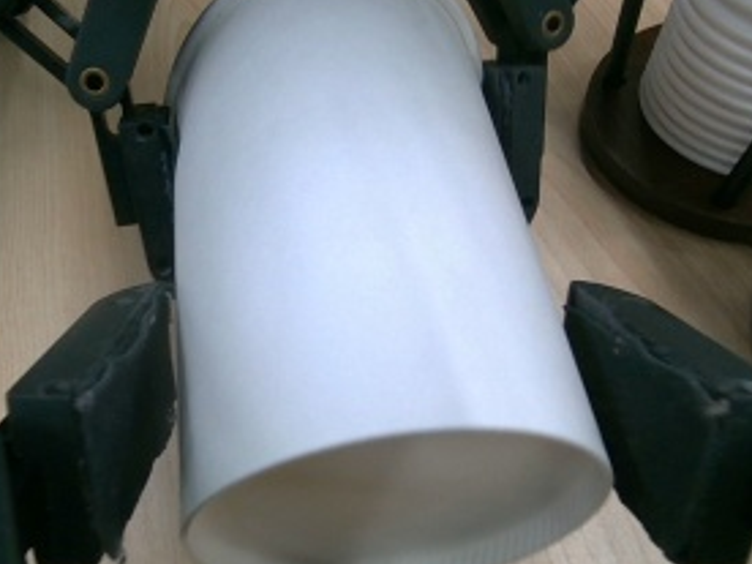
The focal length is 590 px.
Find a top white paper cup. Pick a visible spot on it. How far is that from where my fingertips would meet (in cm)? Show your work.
Where the fingertips would meet: pixel (364, 322), depth ≈ 11.2 cm
Top white paper cup: pixel (396, 461), depth ≈ 6.5 cm
Forward = object depth - fingertip depth = 6.5 - 11.2 = -4.7 cm
Right of the fingertips ≈ 0.0 cm
Down from the fingertips ≈ 1.3 cm
Total distance = sqrt(forward^2 + right^2 + down^2) = sqrt((-4.7)^2 + 0.0^2 + 1.3^2) = 4.9 cm
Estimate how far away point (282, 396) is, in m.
0.065
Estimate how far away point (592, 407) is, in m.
0.083
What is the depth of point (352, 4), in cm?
9.5
